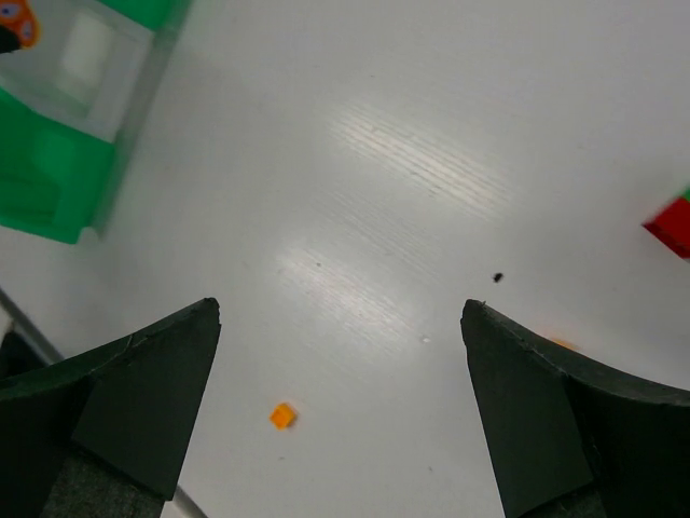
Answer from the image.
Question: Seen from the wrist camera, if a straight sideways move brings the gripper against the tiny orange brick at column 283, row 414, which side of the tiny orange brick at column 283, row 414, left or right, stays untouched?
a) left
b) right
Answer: a)

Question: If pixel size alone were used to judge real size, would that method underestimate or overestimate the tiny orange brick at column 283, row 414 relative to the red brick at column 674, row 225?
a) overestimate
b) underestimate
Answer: b)

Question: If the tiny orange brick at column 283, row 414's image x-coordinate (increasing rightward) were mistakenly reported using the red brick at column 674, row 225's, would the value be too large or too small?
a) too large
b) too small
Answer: a)

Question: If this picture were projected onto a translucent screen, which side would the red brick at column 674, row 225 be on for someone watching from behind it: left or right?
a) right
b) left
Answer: b)

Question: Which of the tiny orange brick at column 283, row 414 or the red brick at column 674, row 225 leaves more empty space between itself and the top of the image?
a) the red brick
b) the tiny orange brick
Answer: b)

